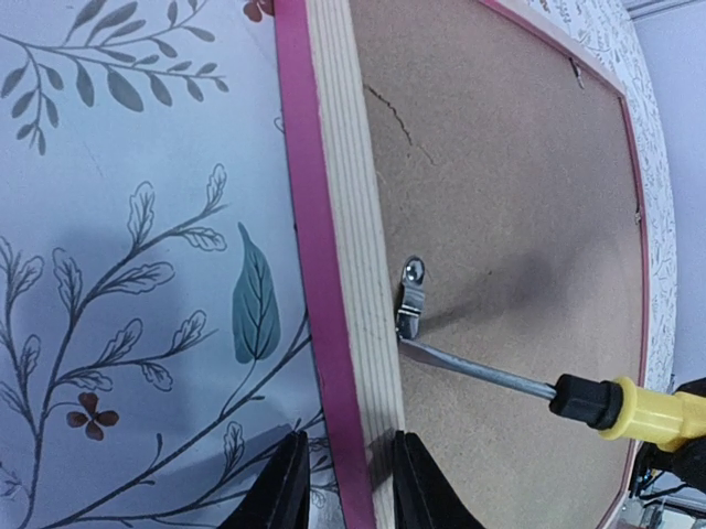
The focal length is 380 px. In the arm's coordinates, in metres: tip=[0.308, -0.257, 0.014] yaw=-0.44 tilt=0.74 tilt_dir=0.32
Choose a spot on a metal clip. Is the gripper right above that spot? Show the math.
Metal clip: at (410, 309)
Where the gripper would land: (351, 449)
Gap right in the image ≈ 0.021 m
Gap up in the image ≈ 0.038 m
Image right, in the arm's axes = (cos(yaw), sin(yaw)) = (cos(-0.44), sin(-0.44)) = (0.905, -0.426)
Image up, in the arm's axes = (-sin(yaw), cos(yaw)) = (0.426, 0.905)
Move = gap right × image right + gap up × image up = 0.021 × (0.905, -0.426) + 0.038 × (0.426, 0.905) = (0.035, 0.025) m
New position = tip + move = (0.308, -0.257) + (0.035, 0.025) = (0.343, -0.232) m
Distance to move = √(0.035² + 0.025²) = 0.043 m
Lined up (within 0.02 m)? 0.043 ≥ 0.02, so no
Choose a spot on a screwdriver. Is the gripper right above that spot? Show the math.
Screwdriver: at (619, 408)
Where the gripper would land: (351, 449)
Gap right in the image ≈ 0.054 m
Gap up in the image ≈ 0.010 m
Image right, in the arm's axes = (cos(yaw), sin(yaw)) = (cos(-0.44), sin(-0.44)) = (0.905, -0.426)
Image up, in the arm's axes = (-sin(yaw), cos(yaw)) = (0.426, 0.905)
Move = gap right × image right + gap up × image up = 0.054 × (0.905, -0.426) + 0.010 × (0.426, 0.905) = (0.053, -0.014) m
New position = tip + move = (0.308, -0.257) + (0.053, -0.014) = (0.361, -0.271) m
Distance to move = √(0.053² + (-0.014)²) = 0.055 m
Lined up (within 0.02 m)? 0.055 ≥ 0.02, so no
